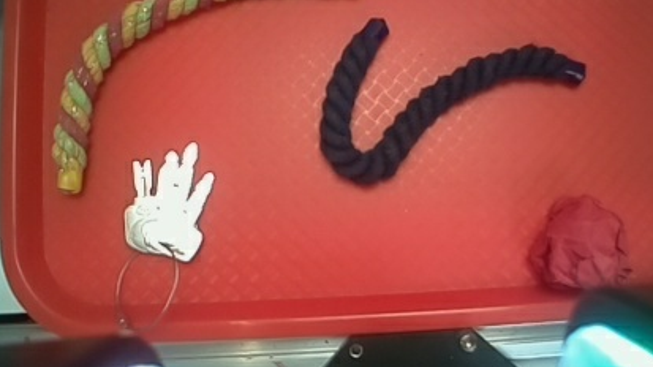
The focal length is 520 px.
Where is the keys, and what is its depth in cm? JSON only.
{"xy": [171, 204], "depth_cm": 29.8}
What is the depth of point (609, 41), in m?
0.31
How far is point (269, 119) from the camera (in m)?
0.30
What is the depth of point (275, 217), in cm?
30.1
